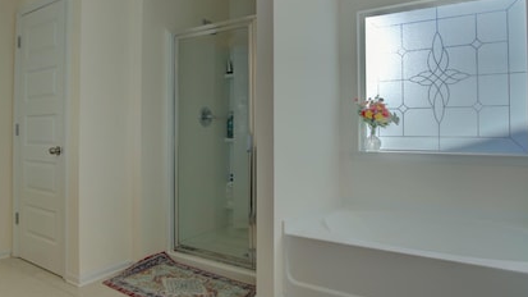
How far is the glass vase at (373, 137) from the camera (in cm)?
299.8
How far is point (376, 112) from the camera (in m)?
2.92
